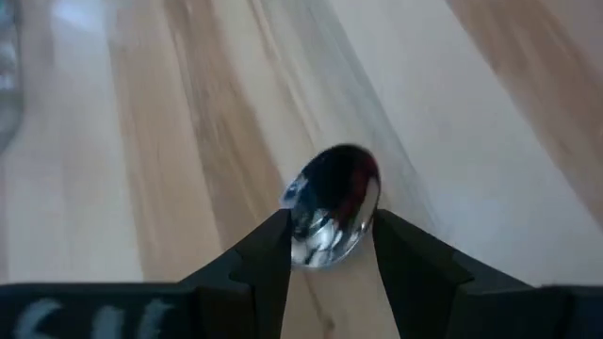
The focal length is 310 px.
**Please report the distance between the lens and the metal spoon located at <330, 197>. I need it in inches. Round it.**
Approximately 4 inches.

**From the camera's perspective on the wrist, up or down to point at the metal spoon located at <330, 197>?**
Go up.

